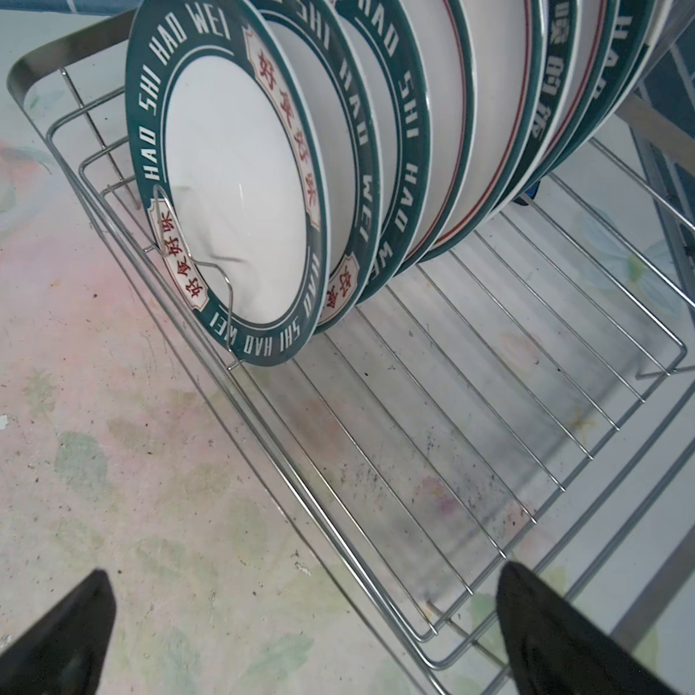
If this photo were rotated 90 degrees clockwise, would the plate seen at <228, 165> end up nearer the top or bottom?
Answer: top
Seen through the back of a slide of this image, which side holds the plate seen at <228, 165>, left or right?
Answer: right
